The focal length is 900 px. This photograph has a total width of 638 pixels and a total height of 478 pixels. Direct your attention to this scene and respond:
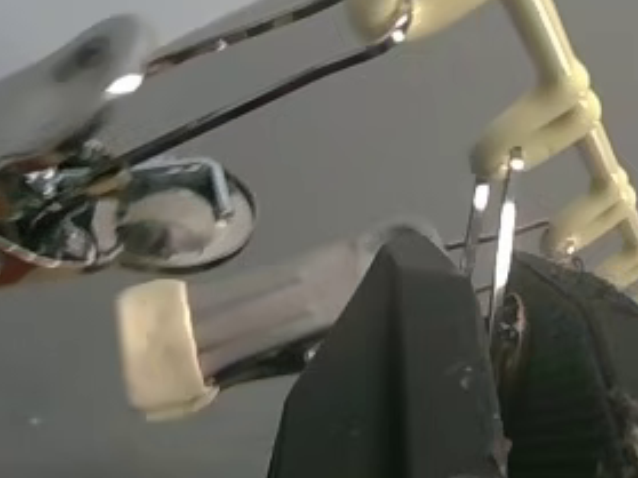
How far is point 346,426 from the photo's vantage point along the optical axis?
67mm

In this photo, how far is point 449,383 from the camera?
0.222 feet

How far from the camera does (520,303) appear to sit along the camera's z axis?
88mm

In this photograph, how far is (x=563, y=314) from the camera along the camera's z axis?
79 millimetres

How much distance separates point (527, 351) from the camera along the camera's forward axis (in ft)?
0.270

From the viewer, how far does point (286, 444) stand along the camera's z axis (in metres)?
0.072

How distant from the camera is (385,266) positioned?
81mm
